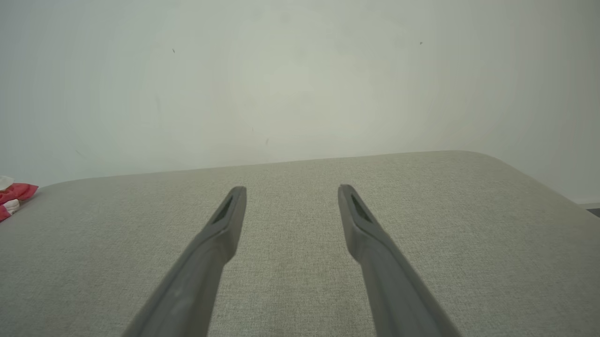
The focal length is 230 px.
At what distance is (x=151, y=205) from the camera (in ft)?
1.195

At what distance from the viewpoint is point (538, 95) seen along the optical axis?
0.543 meters

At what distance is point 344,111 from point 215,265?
57.4cm

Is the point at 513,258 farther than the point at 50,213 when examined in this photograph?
No

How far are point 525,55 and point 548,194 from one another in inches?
16.24

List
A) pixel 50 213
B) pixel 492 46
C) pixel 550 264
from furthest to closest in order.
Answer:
pixel 492 46 > pixel 50 213 > pixel 550 264

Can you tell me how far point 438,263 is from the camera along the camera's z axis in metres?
0.220

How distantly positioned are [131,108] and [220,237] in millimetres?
717

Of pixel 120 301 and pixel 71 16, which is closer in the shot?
pixel 120 301

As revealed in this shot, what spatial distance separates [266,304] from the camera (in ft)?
0.667

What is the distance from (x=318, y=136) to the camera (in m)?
0.623

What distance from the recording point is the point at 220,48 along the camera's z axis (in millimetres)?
537

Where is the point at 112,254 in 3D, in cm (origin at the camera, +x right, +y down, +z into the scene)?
(-23.2, 8.4, 27.3)

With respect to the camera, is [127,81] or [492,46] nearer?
[492,46]

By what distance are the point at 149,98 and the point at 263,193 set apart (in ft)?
1.577

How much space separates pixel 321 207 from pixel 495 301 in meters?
0.197

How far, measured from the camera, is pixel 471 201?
30.2 cm

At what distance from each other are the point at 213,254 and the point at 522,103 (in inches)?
31.16

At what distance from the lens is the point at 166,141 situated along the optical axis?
2.119 feet

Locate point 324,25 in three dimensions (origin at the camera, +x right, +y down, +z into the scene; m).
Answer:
(0.050, -0.364, 0.508)

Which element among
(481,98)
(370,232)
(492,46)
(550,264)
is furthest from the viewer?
(481,98)

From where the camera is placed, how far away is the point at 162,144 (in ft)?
2.138

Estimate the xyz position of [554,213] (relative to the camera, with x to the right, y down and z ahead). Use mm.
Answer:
(315, 34, 270)
